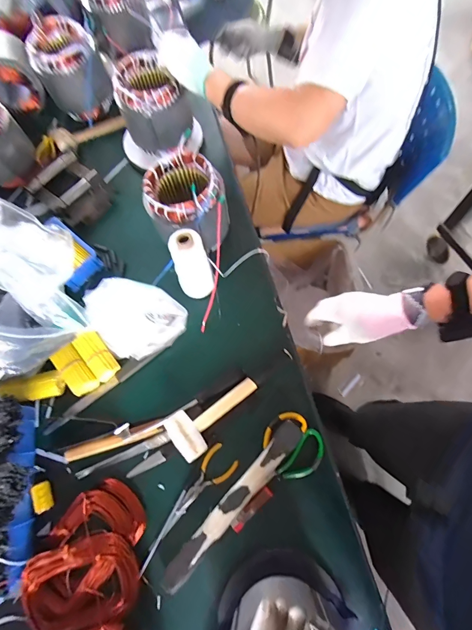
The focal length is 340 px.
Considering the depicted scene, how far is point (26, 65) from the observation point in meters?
0.861

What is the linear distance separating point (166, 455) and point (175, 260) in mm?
358

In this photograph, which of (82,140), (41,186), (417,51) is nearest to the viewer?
(417,51)

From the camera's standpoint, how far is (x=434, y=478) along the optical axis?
0.443 meters

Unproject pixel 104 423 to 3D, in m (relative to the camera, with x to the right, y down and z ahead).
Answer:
(-0.239, 0.198, 0.622)

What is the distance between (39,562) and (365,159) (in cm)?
107.9

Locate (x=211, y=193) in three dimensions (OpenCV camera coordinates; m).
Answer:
(-0.045, -0.223, 0.627)

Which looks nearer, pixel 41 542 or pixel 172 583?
pixel 172 583

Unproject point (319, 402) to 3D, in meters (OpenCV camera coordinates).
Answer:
(0.328, 0.344, 1.345)

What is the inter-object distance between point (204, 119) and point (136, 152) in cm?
20.5

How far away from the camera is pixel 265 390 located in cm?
64.8

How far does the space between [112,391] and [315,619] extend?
0.479m

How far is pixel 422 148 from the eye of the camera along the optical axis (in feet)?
3.184

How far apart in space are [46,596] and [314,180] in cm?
105.8

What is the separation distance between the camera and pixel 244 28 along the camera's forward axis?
952mm

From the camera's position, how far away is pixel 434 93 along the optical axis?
942mm

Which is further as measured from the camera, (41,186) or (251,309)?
(41,186)

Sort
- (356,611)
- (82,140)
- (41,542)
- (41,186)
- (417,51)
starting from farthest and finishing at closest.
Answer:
(82,140) > (41,186) > (417,51) > (41,542) > (356,611)

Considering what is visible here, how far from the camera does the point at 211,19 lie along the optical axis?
1537 millimetres

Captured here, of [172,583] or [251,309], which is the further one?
[251,309]

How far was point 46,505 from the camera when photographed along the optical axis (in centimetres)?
59.7

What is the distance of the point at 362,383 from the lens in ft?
4.582

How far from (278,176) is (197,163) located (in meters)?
0.421
